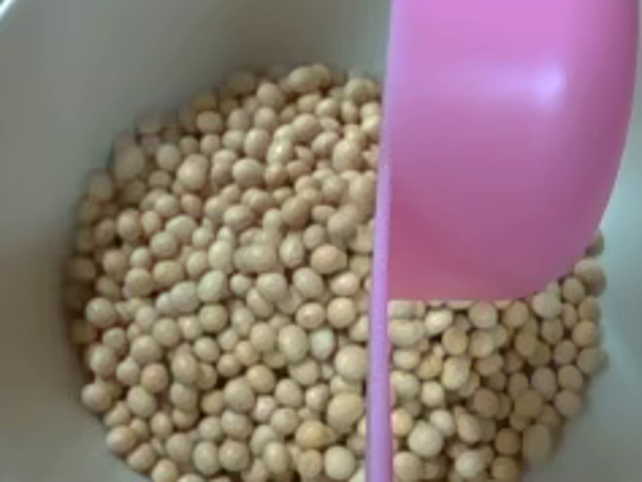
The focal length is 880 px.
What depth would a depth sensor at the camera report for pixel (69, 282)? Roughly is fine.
It's roughly 8 inches from the lens.
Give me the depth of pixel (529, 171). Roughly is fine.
It's roughly 4 inches from the lens.
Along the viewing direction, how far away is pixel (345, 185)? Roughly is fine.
I'd say 8 inches.
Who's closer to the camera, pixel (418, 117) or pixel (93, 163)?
Pixel (418, 117).
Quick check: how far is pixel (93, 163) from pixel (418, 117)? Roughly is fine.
Roughly 5 inches in a straight line.
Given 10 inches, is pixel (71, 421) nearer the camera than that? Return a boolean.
true
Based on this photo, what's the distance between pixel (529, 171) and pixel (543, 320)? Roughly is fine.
That's roughly 4 inches.
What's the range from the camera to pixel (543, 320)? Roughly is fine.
I'd say 8 inches.
